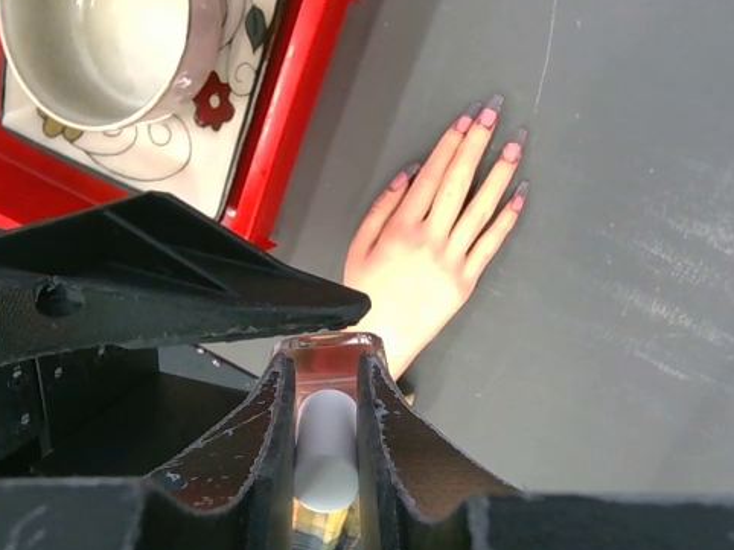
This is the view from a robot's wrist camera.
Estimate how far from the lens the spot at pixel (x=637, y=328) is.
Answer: 38.6 centimeters
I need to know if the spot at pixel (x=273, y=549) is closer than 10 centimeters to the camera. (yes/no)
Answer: Yes
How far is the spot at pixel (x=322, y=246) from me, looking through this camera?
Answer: 44.0 centimeters
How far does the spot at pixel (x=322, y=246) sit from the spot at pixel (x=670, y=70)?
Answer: 24.7 centimeters
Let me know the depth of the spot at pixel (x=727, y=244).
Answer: 36.0 centimeters
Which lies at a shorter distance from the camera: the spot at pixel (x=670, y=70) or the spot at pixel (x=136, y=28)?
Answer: The spot at pixel (x=670, y=70)
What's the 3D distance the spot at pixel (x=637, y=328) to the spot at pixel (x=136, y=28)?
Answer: 39.3 centimeters
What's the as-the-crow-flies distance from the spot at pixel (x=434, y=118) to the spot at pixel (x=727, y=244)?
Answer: 19.4 centimeters
